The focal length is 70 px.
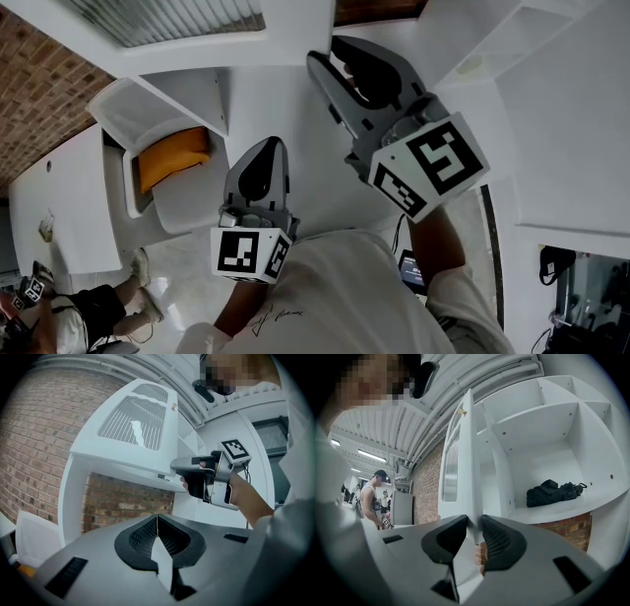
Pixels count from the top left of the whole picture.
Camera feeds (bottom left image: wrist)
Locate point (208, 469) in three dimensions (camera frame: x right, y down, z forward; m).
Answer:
(0.110, -0.020, 0.139)

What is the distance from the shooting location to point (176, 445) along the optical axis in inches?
8.71

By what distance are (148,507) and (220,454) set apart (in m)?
0.61

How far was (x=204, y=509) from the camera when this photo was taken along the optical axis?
2.191ft

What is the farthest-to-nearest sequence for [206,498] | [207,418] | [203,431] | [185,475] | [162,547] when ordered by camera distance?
1. [203,431]
2. [207,418]
3. [162,547]
4. [185,475]
5. [206,498]

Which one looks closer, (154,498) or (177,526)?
(177,526)

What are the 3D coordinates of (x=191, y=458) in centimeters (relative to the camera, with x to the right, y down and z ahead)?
(7.9, -4.7, 16.0)

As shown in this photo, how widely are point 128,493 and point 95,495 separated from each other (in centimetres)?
21.9

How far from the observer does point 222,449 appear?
121 millimetres

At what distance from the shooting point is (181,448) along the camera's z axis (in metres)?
0.55

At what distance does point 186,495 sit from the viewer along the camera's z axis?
23.96 inches

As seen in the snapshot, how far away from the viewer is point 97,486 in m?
0.39

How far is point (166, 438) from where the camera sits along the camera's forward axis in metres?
0.21

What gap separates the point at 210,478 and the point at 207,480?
1.2cm

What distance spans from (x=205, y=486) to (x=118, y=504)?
20.32 inches

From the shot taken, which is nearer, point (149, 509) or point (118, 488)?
point (118, 488)

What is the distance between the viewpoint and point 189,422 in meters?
1.11

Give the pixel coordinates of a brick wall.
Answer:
(39, 443)
